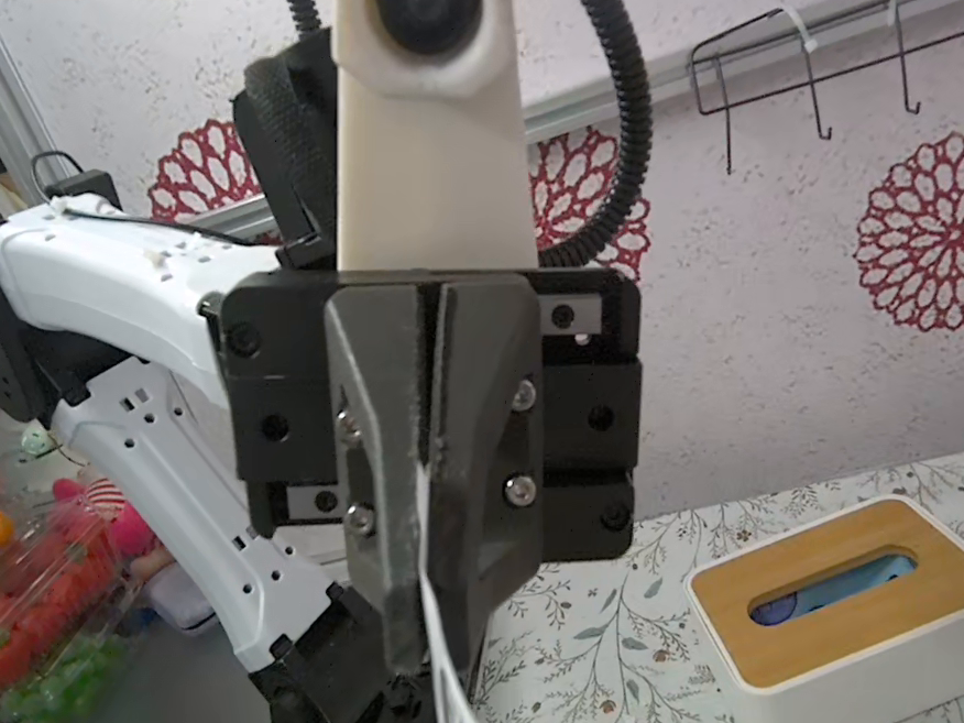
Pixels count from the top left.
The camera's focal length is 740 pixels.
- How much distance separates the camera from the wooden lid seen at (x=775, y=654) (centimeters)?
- The camera is 46.3cm from the wooden lid seen at (x=775, y=654).
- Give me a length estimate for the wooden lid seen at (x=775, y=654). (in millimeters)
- My estimate is 171mm.
